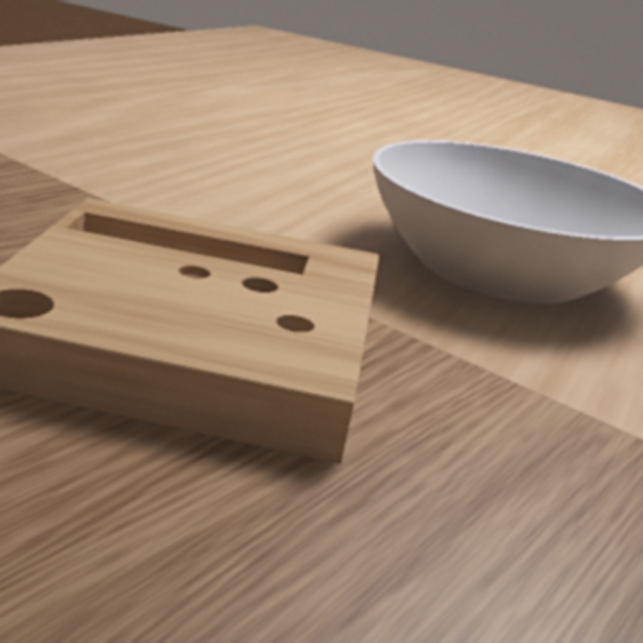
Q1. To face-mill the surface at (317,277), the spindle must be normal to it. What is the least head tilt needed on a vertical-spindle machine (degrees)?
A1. 0

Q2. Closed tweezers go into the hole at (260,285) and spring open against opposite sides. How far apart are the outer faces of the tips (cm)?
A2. 1.3

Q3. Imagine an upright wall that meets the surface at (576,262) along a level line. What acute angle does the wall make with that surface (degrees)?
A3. 28

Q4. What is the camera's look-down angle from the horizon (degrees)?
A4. 25

